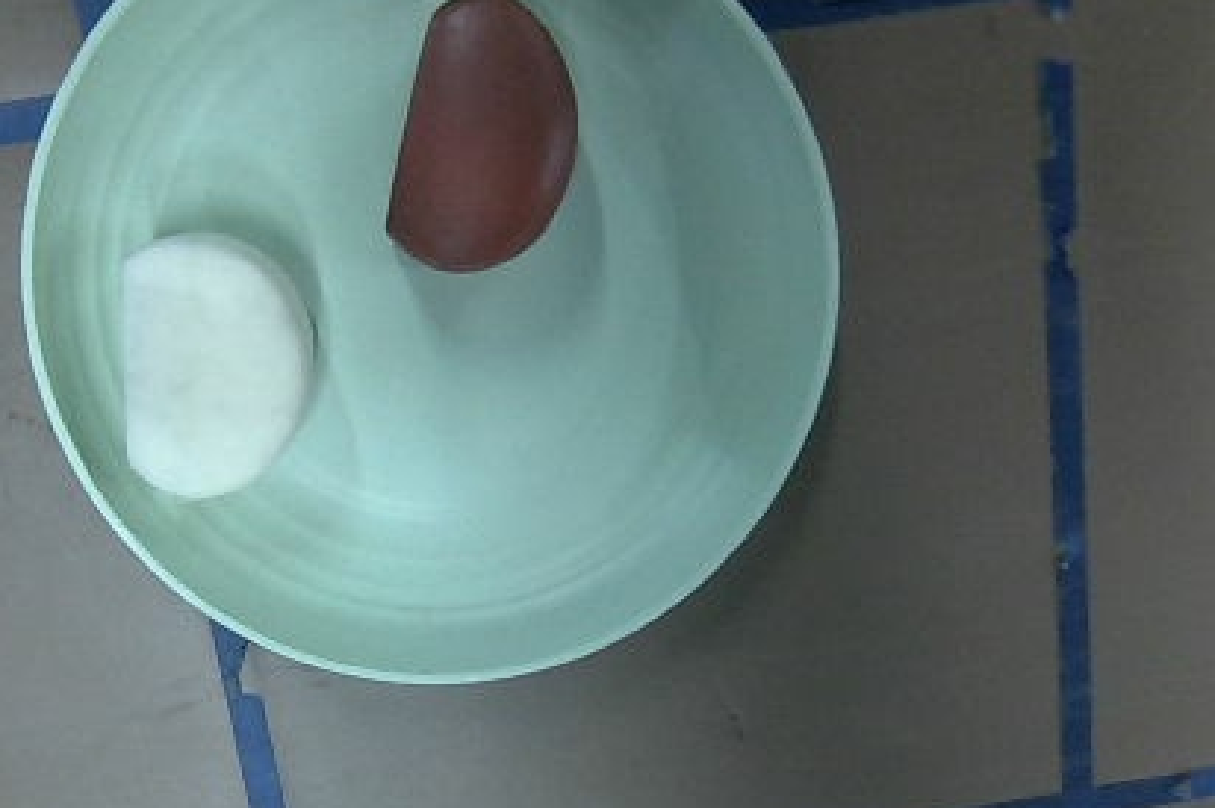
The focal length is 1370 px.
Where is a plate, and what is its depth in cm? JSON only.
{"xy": [538, 443], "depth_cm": 36.9}
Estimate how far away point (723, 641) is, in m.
0.393
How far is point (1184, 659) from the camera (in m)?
0.406
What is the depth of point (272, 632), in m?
0.354
